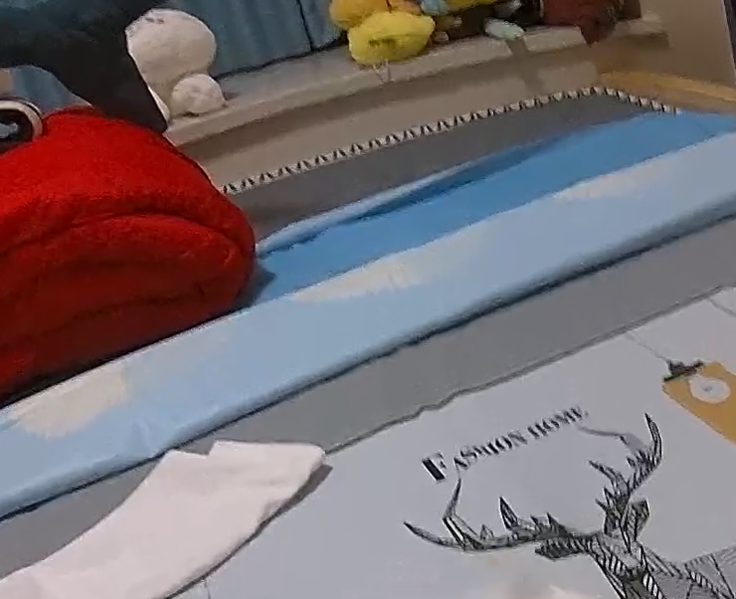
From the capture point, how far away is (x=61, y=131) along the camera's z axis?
33.23 inches

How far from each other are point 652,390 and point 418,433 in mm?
186

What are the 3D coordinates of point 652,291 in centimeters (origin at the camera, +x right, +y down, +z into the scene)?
(27.3, -1.6, 68.2)

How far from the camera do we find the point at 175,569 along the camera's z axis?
482mm

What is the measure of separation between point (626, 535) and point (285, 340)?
15.63 inches

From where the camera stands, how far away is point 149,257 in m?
0.77

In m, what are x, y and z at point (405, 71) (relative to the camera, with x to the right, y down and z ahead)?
(0.072, -0.435, 1.366)

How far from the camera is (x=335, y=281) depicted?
2.628 ft

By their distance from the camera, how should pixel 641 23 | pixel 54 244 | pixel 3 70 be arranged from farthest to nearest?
pixel 641 23 > pixel 3 70 > pixel 54 244

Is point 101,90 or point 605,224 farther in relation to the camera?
point 101,90

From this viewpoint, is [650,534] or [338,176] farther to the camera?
[338,176]

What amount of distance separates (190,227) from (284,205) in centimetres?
37.2

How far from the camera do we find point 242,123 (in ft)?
4.28

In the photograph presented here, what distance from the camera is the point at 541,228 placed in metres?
0.80

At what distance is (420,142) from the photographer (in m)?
1.32

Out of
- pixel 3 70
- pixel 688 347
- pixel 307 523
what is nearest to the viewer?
pixel 307 523

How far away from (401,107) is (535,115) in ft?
0.82

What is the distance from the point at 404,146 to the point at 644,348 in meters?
0.81

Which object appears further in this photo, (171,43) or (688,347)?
(171,43)

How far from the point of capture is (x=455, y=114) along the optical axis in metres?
1.42

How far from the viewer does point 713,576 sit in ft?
1.21

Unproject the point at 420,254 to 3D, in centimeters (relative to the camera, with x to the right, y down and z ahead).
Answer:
(5.6, -5.0, 80.4)

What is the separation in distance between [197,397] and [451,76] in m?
0.95
